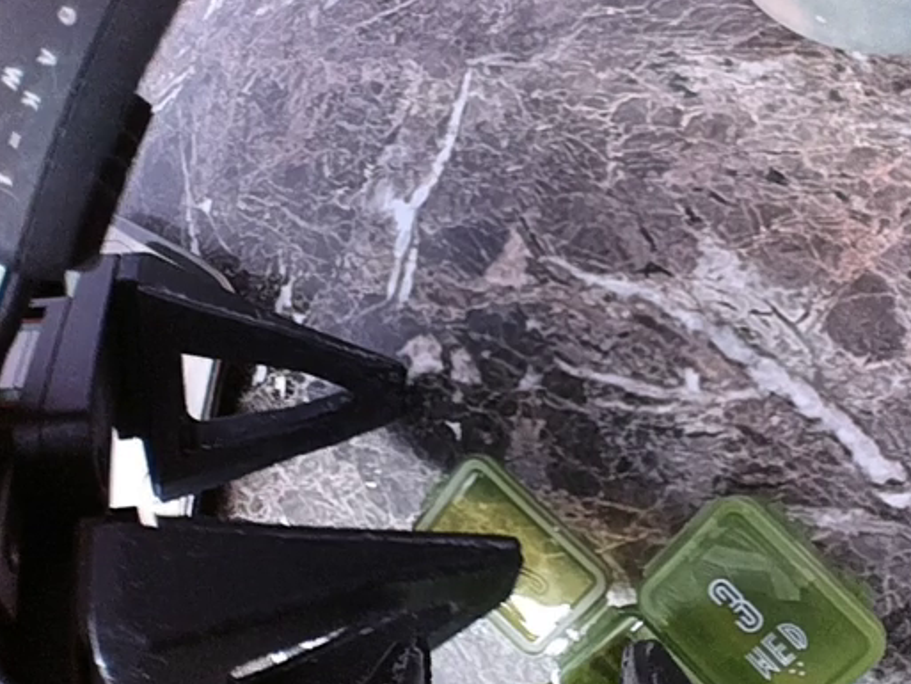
> How much should the claw move across and up or down to aim at the green pill box at (739, 597), in centimeters?
3.6 to the right / 1.1 up
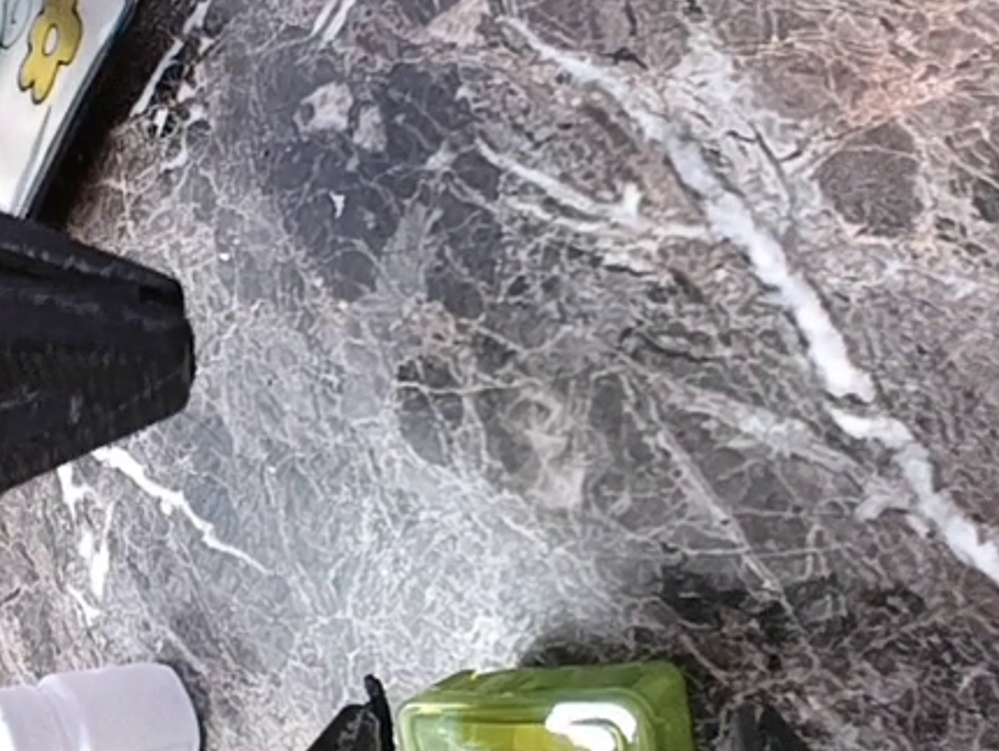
> How much should the claw move across and up or down to aim at the lid at (12, 721), in centimeters?
11.1 to the left / 3.7 down
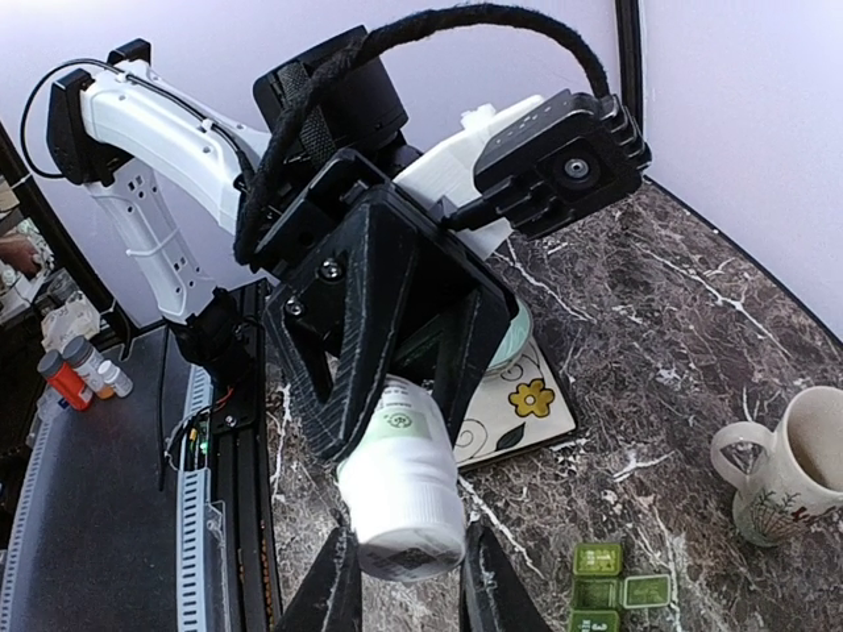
> How much should the claw move across and up or down to aim at the white bottle at (397, 481), in centimeters?
0.3 to the left / 1.6 up
